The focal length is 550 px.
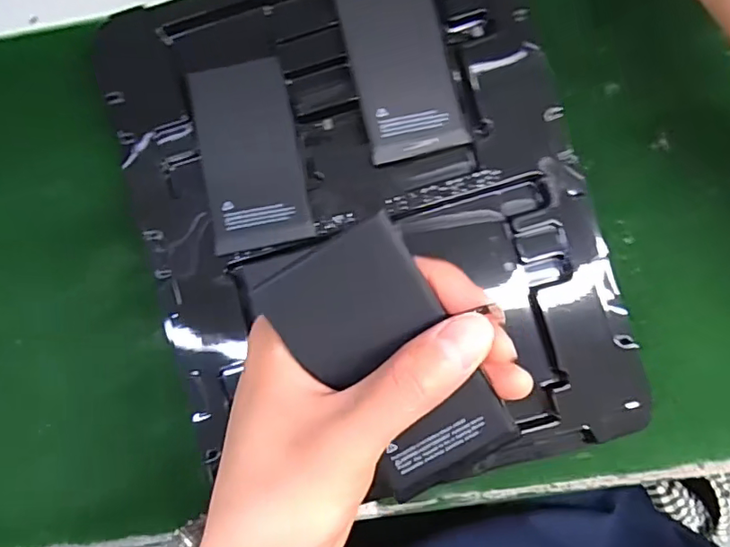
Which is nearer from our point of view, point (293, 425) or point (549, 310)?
point (293, 425)

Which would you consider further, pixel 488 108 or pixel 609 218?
pixel 609 218

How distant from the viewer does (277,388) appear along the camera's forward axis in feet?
0.584

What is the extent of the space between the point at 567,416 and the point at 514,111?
0.151 meters

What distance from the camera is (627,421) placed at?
0.900ft

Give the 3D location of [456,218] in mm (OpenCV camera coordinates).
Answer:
(47, -29, 290)

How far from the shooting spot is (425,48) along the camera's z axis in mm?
284

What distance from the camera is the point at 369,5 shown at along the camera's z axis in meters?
0.274

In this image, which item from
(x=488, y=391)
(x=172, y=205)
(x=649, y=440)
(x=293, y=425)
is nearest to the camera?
(x=293, y=425)

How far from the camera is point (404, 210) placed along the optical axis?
10.99 inches

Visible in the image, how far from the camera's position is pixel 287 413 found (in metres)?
0.174

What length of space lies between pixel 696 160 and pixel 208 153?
0.832ft

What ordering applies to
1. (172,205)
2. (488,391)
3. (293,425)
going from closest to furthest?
(293,425) < (488,391) < (172,205)

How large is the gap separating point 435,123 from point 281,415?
17.3cm

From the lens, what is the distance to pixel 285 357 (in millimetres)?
179

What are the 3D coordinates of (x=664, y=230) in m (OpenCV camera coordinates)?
(0.158, -0.023, 0.307)

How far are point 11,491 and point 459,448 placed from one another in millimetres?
259

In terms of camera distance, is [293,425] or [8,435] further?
[8,435]

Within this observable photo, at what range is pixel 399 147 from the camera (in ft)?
0.910

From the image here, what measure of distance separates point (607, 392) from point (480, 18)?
0.637 ft

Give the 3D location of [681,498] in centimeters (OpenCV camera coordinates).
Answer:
(24.7, 17.7, 45.6)

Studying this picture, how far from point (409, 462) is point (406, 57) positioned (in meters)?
0.195

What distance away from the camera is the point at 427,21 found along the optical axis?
283 millimetres
